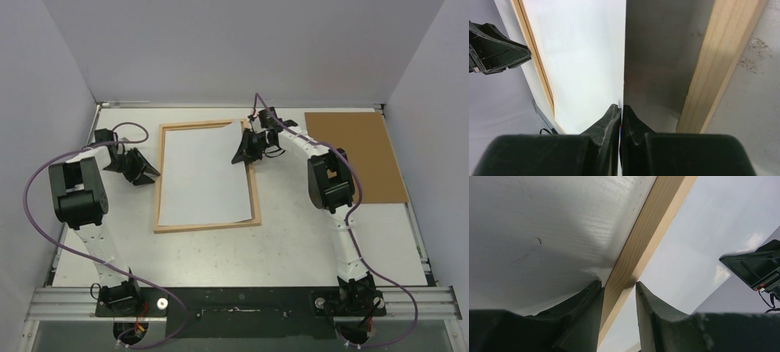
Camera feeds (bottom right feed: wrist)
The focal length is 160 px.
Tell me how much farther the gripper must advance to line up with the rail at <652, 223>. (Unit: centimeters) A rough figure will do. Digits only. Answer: 2
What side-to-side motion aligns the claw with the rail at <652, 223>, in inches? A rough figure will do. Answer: 1 right
